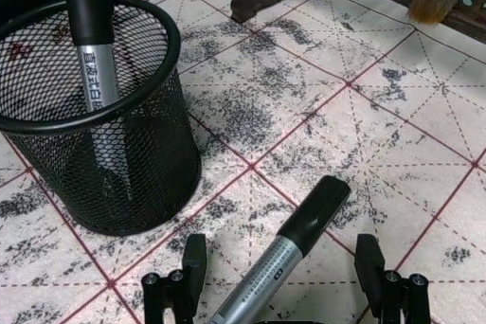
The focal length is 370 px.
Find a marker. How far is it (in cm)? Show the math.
Pixel: (272, 270)
Edge pixels: (264, 252), (290, 272)
Size in the image = √((290 - 264)² + (272 - 252)²) = 33 px
True size ≈ 1.6 cm
Depth = focal length · true size / size in the image = 370 · 1.6 / 33 = 17.9 cm
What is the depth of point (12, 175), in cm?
23.1
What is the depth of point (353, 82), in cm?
28.2
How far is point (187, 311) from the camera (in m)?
0.12
